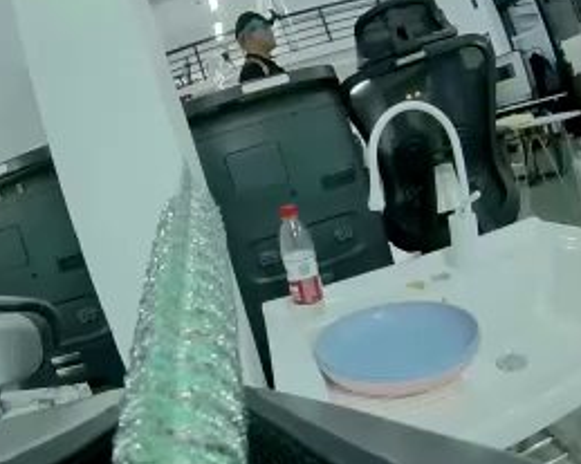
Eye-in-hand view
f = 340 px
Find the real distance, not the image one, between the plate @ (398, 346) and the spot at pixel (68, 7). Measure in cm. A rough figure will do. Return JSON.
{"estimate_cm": 78}
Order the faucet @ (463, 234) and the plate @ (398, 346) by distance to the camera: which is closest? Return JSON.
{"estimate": "plate"}
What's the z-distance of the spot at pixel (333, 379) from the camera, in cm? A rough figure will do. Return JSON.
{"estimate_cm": 49}
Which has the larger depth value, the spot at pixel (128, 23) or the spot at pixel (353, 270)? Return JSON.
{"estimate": "spot at pixel (353, 270)"}
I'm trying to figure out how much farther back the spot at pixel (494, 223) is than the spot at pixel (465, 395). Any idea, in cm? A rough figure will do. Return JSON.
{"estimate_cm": 76}
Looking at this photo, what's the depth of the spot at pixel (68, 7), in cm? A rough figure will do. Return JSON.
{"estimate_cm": 41}
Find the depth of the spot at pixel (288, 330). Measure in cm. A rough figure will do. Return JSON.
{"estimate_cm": 64}
